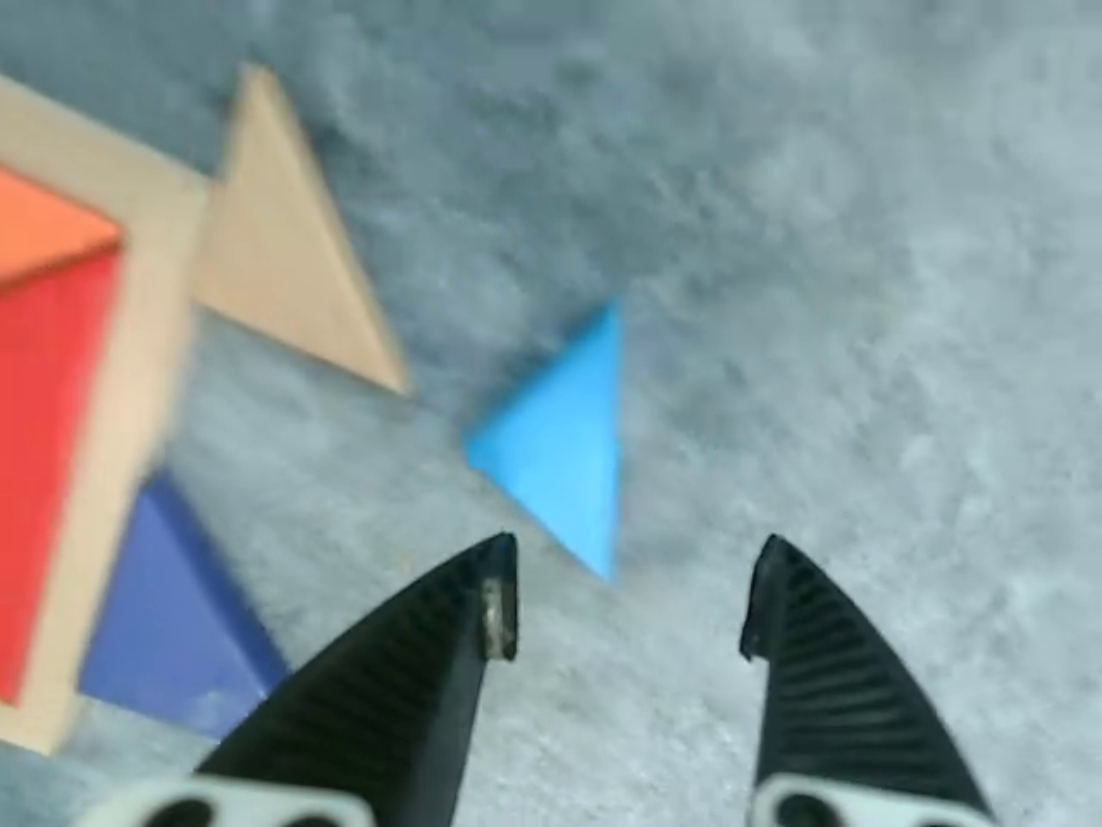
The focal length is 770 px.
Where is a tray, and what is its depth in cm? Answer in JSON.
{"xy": [145, 345], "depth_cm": 11.8}
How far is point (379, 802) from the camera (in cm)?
7.7
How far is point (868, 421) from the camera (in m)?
0.13
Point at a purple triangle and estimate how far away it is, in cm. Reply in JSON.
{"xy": [166, 621], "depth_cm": 13.9}
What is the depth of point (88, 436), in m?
0.12
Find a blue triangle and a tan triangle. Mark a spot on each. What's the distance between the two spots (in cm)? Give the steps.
Blue triangle: pixel (558, 441), depth ~ 12.2 cm
Tan triangle: pixel (293, 261), depth ~ 11.2 cm
Difference in the image plane ~ 4.6 cm
Depth difference = 12.2 - 11.2 = 1.0 cm
Straight-line distance = sqrt(difference in the image plane**2 + depth difference**2) = sqrt(4.6**2 + 1.0**2) = 4.7 cm
